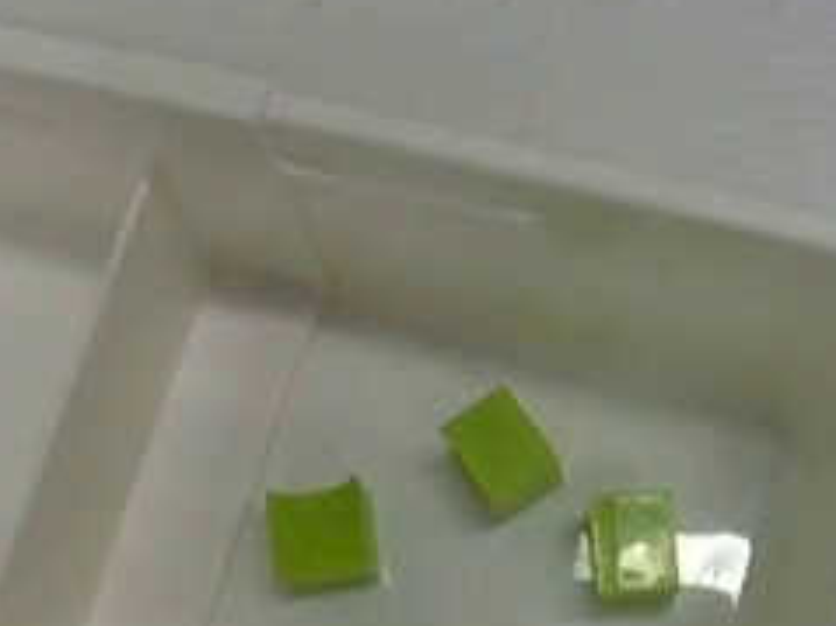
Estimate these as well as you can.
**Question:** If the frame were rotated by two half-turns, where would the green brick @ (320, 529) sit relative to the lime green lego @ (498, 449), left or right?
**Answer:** left

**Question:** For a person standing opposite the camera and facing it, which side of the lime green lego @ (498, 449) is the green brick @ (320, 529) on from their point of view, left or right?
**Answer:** right

